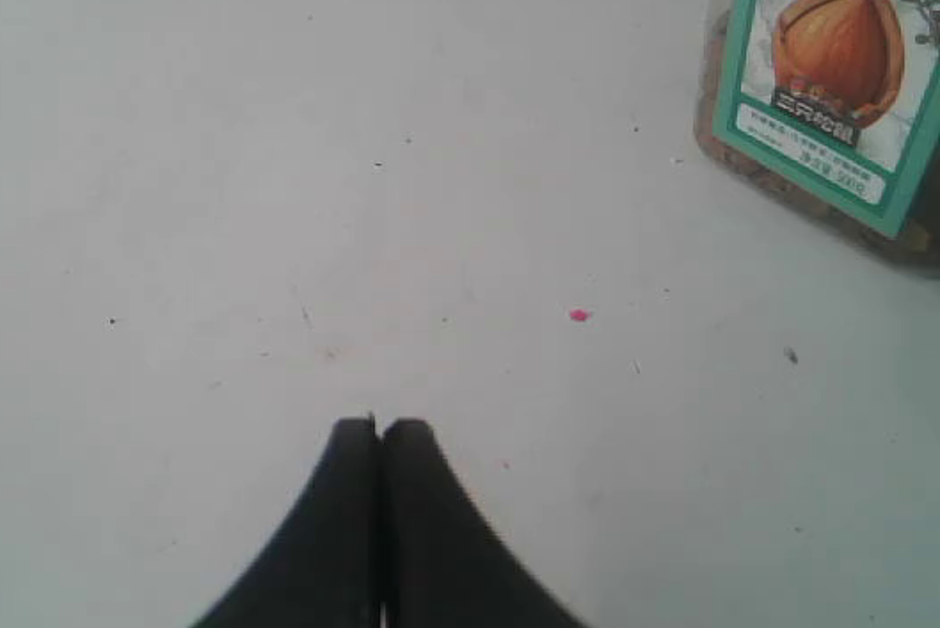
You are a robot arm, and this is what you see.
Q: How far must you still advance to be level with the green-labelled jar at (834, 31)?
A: About 11.3 centimetres
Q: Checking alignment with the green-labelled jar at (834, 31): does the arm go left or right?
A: Right
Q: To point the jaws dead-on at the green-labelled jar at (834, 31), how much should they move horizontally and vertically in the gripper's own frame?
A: 10.8 centimetres right, then 4.7 centimetres up
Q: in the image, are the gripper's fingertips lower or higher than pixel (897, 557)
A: Higher
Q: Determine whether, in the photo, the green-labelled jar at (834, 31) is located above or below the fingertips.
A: Above
